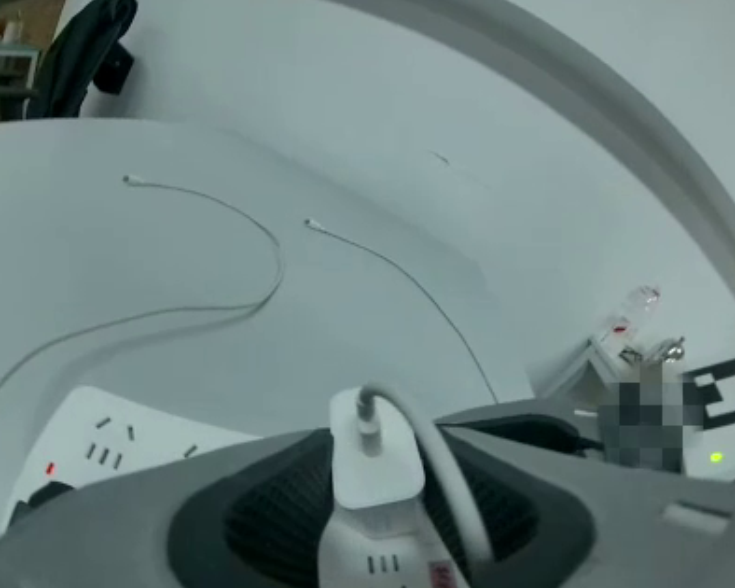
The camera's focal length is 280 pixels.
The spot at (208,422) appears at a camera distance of 15 cm.
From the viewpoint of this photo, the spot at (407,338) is 33 cm away.
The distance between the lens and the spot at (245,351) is 21 cm.
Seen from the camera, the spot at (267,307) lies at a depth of 26 cm.
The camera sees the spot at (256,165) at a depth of 66 cm.
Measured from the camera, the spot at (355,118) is 92 cm away.
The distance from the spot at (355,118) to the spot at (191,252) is 89 cm.
